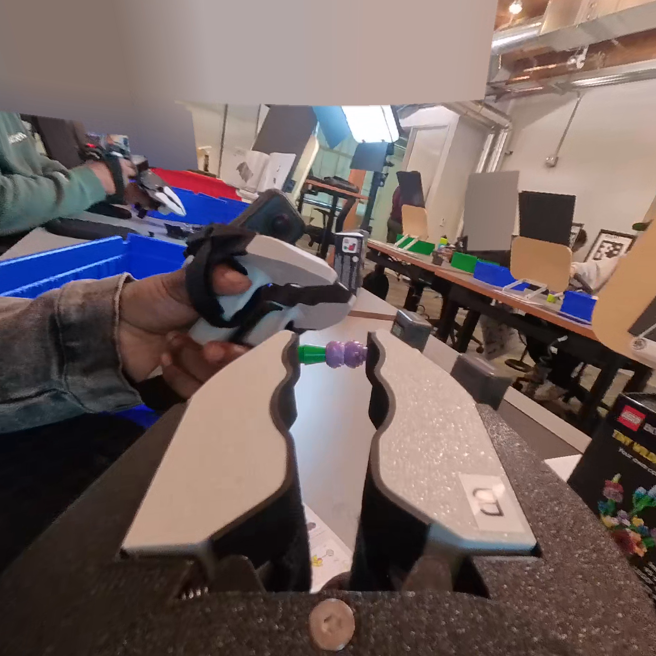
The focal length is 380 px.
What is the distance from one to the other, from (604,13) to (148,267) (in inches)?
158.13

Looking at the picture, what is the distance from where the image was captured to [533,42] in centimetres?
365.2

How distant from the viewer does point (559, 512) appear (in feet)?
0.21

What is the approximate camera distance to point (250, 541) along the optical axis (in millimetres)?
65

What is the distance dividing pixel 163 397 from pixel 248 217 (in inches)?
5.85

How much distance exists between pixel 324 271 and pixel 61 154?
2009 millimetres

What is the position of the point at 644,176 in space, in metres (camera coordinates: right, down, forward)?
(3.387, -1.595, 4.139)

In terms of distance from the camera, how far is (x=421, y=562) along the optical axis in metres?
0.06

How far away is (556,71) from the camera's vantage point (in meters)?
4.03

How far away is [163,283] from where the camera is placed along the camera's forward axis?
0.25m

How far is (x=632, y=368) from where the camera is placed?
5.460 feet

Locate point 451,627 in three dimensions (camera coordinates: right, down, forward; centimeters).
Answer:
(1.6, 3.9, 4.6)

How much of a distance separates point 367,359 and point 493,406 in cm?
45.2

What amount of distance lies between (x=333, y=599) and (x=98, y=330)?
9.93 inches

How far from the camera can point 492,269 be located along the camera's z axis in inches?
90.34

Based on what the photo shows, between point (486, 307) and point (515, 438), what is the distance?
86.94 inches

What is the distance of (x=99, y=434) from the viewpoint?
27.7cm

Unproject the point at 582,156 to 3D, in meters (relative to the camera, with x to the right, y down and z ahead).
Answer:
(3.089, -2.040, 4.735)
